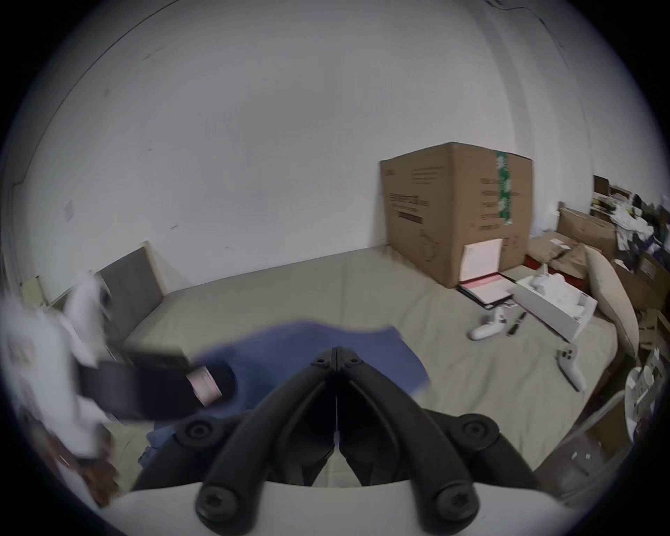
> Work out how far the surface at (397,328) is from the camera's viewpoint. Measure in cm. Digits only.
50
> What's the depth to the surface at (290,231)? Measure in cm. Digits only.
106
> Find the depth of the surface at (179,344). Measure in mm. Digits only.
529
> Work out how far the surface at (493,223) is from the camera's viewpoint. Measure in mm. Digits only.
554
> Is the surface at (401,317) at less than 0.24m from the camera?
No.
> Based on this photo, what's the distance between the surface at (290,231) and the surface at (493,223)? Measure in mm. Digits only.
960
